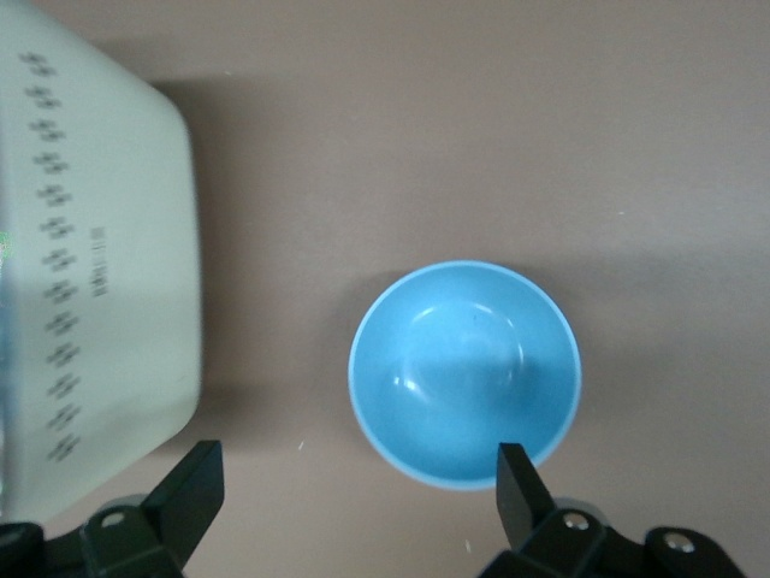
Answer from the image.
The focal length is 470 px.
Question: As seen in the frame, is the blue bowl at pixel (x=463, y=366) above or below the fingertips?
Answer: In the frame, the blue bowl at pixel (x=463, y=366) is above the fingertips.

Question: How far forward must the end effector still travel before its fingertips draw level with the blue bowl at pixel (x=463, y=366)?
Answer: 15.5 cm forward.

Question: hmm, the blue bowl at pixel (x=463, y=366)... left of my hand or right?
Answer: Hmm, right.

